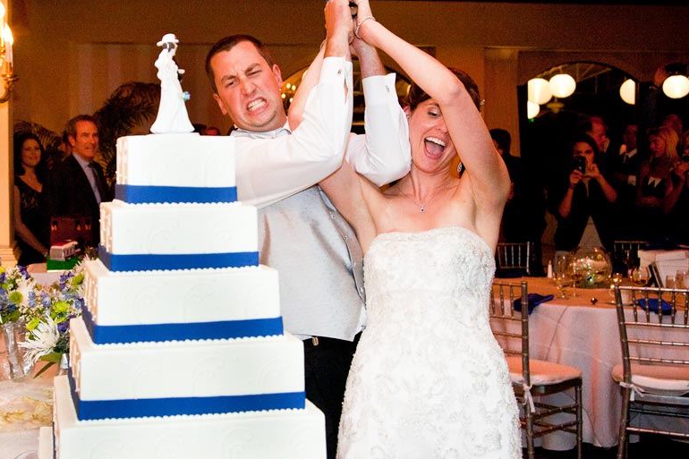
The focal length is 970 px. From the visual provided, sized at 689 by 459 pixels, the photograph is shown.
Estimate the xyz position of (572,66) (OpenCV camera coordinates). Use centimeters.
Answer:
(426, -305, 1822)

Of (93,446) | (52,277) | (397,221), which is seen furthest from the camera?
(52,277)

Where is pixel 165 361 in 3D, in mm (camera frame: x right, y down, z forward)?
(-308, 227, 1662)

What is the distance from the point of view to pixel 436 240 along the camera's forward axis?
276 centimetres

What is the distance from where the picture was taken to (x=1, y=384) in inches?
122

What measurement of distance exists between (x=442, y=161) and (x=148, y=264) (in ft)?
4.42

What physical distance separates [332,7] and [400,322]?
88 centimetres

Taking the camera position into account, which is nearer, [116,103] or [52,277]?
[52,277]

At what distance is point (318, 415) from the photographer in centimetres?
173

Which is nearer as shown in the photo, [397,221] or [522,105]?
[397,221]

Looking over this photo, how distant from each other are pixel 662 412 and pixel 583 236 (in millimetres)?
7266

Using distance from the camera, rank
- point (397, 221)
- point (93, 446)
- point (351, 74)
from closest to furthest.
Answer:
point (93, 446) → point (351, 74) → point (397, 221)

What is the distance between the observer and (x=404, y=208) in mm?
2890

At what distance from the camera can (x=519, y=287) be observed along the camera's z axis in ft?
20.5

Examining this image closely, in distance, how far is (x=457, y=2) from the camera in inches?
488

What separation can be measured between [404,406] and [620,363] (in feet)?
10.9

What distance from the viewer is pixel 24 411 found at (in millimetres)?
2722

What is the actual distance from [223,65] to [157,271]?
3.68ft

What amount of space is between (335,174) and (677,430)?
3.92m

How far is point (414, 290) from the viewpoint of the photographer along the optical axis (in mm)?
2737

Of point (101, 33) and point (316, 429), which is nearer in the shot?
point (316, 429)

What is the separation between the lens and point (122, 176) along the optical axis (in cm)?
181

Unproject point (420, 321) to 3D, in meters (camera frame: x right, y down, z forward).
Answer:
(0.21, 0.26, 2.71)
